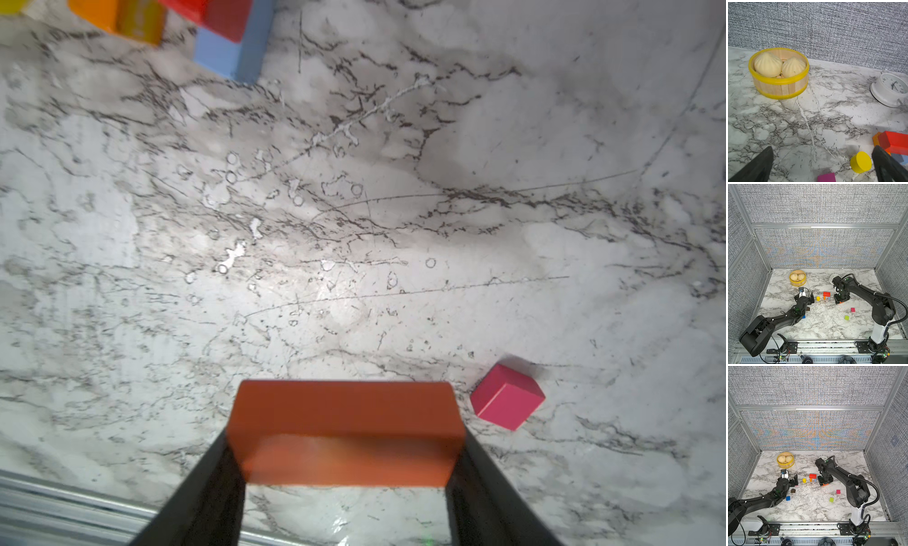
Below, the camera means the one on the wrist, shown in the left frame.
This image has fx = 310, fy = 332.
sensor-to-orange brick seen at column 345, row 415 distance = 7.9 cm
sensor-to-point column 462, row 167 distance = 14.2 cm
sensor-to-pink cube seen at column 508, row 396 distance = 18.6 cm
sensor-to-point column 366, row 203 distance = 14.8 cm
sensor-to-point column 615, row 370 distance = 20.0 cm
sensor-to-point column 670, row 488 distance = 25.4 cm
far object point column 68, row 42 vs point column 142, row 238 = point column 142, row 238
